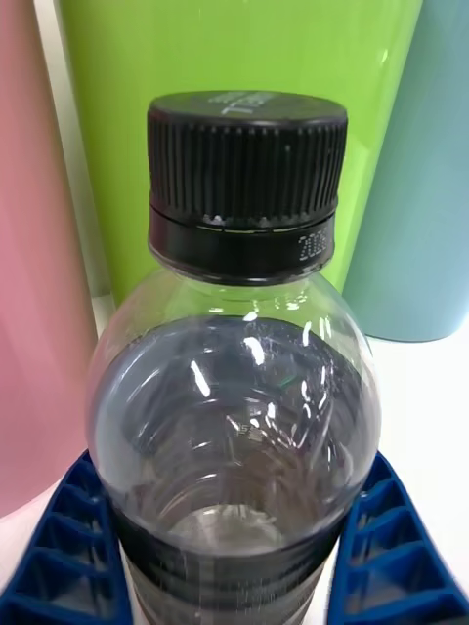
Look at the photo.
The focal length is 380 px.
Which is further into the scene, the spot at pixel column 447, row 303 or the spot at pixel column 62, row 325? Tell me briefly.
The spot at pixel column 447, row 303.

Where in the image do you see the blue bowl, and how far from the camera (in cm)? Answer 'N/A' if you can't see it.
N/A

